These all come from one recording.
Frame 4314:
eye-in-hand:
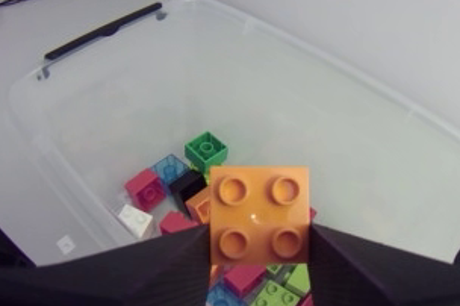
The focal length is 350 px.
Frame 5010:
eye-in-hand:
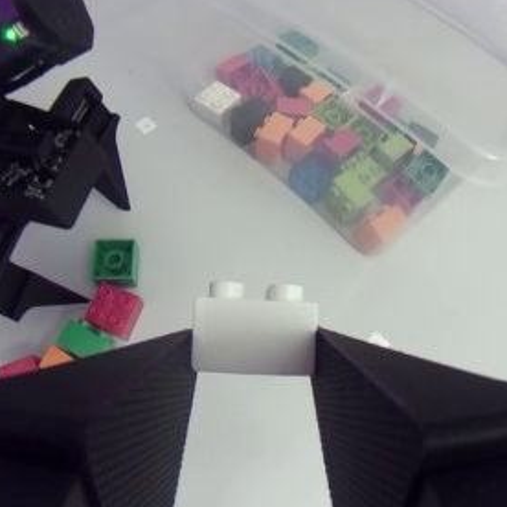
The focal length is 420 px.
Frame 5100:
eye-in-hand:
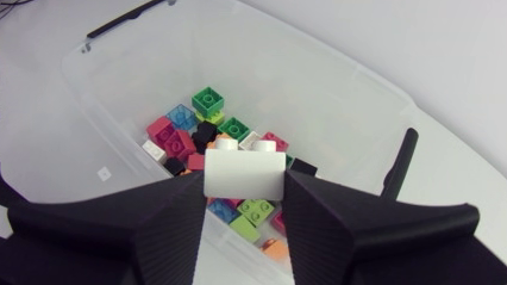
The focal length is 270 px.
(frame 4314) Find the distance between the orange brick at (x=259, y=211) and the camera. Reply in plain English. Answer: Its depth is about 10.3 cm.
